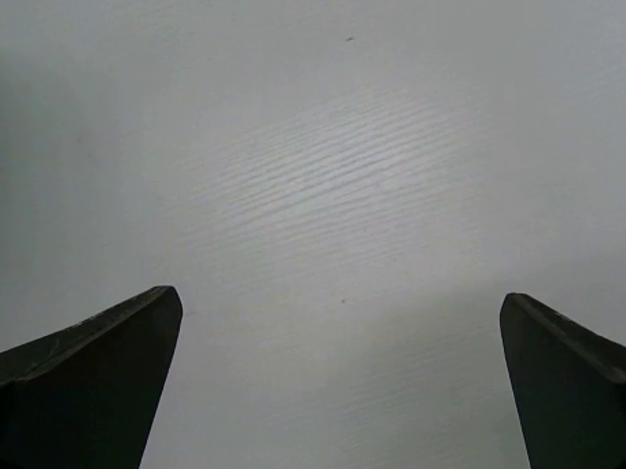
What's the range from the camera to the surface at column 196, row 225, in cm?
About 36.4 centimetres.
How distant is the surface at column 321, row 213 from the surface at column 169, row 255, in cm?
That's roughly 10.8 centimetres.
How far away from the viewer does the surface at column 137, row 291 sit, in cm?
It's about 37.1 centimetres away.
